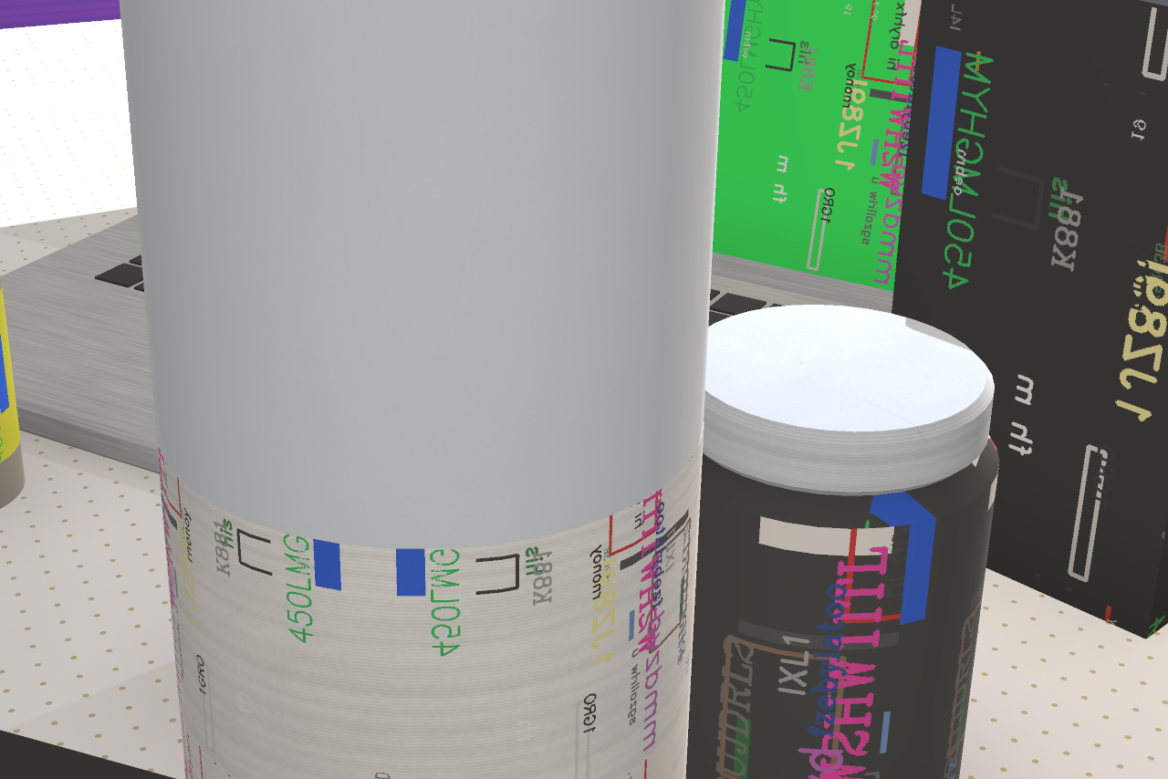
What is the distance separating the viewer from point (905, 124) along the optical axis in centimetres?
69.8

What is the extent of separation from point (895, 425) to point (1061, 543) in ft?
0.56

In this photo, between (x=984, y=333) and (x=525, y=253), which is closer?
(x=525, y=253)

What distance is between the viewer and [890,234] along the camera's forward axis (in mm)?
708

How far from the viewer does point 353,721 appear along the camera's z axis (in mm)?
291

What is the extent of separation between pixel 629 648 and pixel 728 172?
1.484 feet

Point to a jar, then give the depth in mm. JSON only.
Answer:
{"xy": [839, 546], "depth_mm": 405}

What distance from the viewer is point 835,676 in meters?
0.42

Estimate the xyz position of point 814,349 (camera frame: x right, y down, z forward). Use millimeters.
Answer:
(51, -9, 434)

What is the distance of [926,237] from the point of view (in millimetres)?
554

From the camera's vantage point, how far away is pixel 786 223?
0.73 m

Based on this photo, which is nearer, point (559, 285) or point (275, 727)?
point (559, 285)

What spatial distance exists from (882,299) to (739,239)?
0.06 meters

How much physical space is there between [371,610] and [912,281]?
314 millimetres

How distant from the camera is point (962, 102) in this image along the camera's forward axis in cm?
53.2

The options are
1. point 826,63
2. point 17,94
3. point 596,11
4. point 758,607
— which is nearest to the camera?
point 596,11

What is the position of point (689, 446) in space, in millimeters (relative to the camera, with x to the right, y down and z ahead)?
(16, 9, 301)

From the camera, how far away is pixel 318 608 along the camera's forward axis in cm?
28.4
